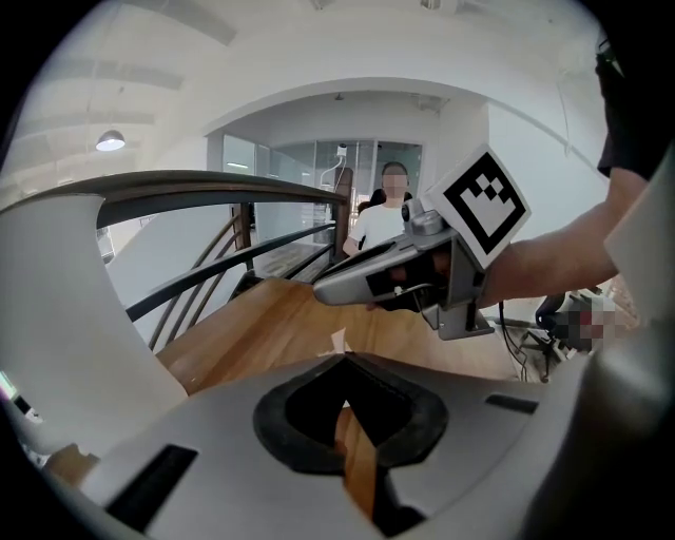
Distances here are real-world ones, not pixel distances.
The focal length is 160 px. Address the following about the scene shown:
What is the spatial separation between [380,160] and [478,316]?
3770 millimetres

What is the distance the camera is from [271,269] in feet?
7.820

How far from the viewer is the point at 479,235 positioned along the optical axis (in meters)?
0.081

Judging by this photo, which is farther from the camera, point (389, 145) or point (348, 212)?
point (389, 145)

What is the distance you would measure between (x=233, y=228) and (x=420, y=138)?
3.544m

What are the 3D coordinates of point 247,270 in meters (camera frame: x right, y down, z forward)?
(-1.381, -0.021, 2.168)

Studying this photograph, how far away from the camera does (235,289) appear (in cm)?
194.7

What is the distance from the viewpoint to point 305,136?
273.7 centimetres

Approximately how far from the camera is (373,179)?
9.697ft

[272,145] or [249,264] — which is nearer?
[249,264]

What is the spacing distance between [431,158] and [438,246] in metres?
3.486

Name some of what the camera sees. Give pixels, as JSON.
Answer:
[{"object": "tea bag", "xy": [336, 340]}]

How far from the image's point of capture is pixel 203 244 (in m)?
1.482

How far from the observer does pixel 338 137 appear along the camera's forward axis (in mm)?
2651

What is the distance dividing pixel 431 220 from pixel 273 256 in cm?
313.6

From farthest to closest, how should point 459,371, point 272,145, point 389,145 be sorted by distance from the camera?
point 272,145 → point 389,145 → point 459,371

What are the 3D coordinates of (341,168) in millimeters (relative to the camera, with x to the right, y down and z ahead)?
(9, -930, 1274)

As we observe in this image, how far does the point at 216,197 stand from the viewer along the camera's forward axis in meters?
0.300
